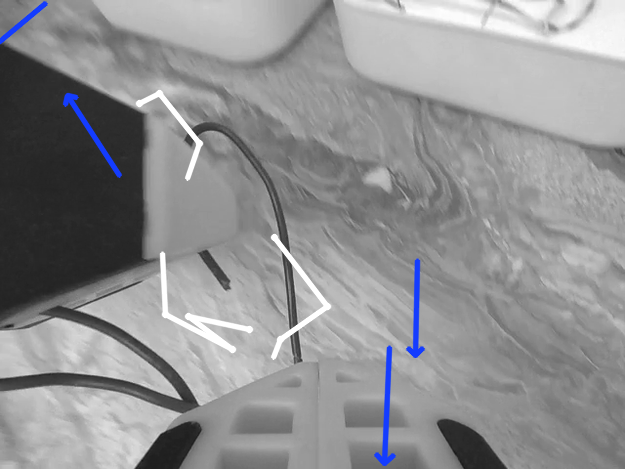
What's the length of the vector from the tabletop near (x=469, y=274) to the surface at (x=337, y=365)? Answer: about 16.7 centimeters
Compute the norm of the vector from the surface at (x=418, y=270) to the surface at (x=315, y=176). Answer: about 10.1 centimeters
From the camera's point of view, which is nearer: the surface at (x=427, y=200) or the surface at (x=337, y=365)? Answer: the surface at (x=337, y=365)
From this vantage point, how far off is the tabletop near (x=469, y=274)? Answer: about 22.9 centimeters
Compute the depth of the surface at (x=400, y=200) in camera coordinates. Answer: about 25.9 centimeters
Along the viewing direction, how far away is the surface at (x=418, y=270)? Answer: about 23.5 centimeters
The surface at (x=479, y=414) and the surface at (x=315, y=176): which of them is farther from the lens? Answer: the surface at (x=315, y=176)
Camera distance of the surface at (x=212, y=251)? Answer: about 26.8 centimeters
